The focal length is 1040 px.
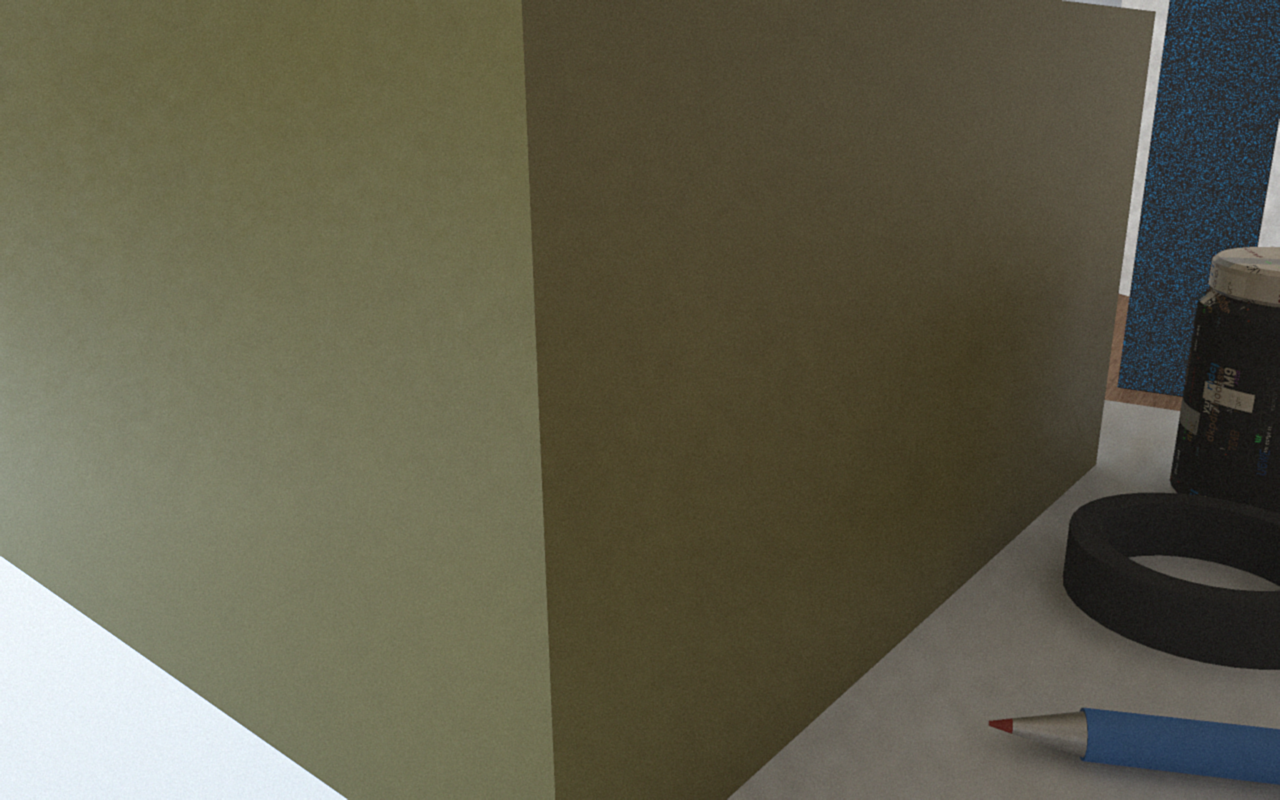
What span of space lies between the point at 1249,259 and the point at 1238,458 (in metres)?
0.09

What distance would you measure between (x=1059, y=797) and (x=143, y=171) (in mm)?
309

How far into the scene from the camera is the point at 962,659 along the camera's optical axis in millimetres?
363

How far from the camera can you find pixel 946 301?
1.147 ft

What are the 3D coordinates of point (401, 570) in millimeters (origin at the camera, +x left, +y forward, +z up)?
(57, 250, -41)

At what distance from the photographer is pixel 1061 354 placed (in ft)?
1.50

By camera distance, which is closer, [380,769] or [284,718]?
[380,769]

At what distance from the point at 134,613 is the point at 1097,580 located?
348mm

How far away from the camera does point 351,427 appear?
0.25 metres

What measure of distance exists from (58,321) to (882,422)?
0.896 ft

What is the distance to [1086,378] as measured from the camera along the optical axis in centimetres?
49.5

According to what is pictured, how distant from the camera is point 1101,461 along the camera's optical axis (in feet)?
1.78

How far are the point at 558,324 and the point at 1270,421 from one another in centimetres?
36.8

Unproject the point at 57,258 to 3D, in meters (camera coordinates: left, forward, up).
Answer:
(0.188, 0.335, 0.046)

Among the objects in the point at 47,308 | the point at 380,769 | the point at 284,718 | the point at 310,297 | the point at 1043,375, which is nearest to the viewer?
the point at 310,297

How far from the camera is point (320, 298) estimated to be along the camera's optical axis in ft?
0.80

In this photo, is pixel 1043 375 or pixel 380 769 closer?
pixel 380 769

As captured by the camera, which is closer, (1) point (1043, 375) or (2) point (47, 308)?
(2) point (47, 308)

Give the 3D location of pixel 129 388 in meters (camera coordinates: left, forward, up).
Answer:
(0.159, 0.324, 0.004)

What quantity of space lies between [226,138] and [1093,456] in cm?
44.3

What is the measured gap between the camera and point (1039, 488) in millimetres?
470

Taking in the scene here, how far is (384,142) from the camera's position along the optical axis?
0.706ft

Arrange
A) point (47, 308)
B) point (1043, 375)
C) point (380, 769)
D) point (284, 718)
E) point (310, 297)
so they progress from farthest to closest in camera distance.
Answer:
1. point (1043, 375)
2. point (47, 308)
3. point (284, 718)
4. point (380, 769)
5. point (310, 297)
